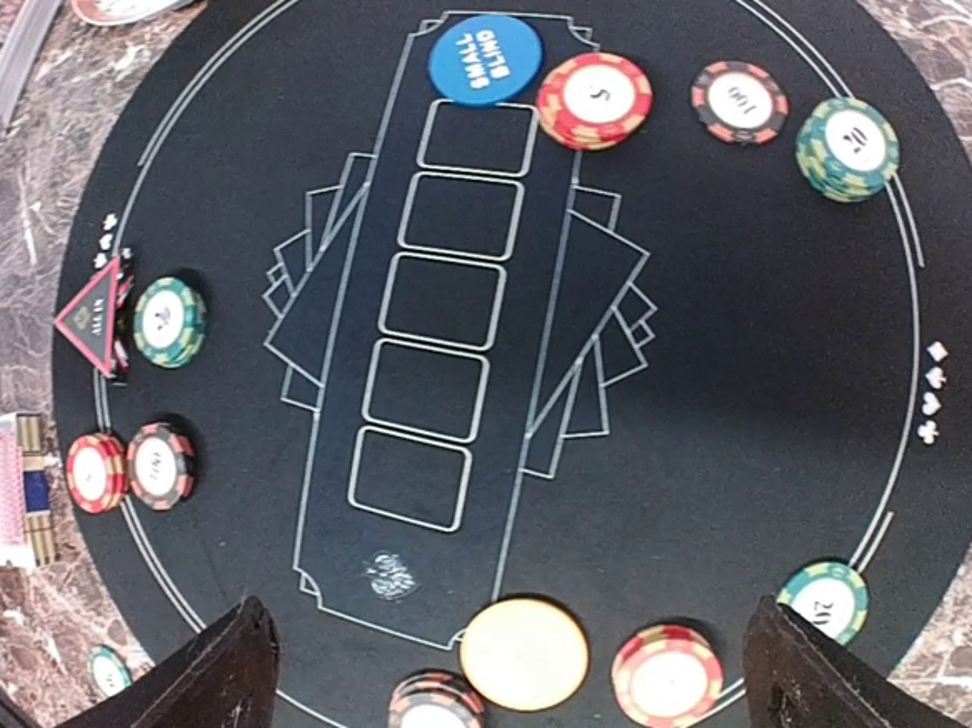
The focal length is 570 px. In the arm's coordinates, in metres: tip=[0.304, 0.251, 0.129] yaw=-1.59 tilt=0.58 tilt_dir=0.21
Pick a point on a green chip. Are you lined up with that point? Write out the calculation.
Green chip: pixel (826, 592)
Where the gripper would land: (555, 529)
Error right in the image ≈ 0.107 m
Error up in the image ≈ -0.030 m
Image right, in the arm's axes = (cos(yaw), sin(yaw)) = (cos(-1.59), sin(-1.59)) = (-0.019, -1.000)
Image up, in the arm's axes = (-sin(yaw), cos(yaw)) = (1.000, -0.019)
Move = error right · image right + error up · image up = 0.107 · (-0.019, -1.000) + (-0.030) · (1.000, -0.019) = (-0.032, -0.106) m
Target = tip + move = (0.304, 0.251) + (-0.032, -0.106) = (0.272, 0.145) m
Length of the move = √((-0.032)² + (-0.106)²) = 0.111 m
Lined up (within 0.02 m)? 0.111 ≥ 0.02, so no
